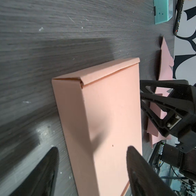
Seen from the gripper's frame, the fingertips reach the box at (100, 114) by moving 0in right, 1in up and 1in forward.
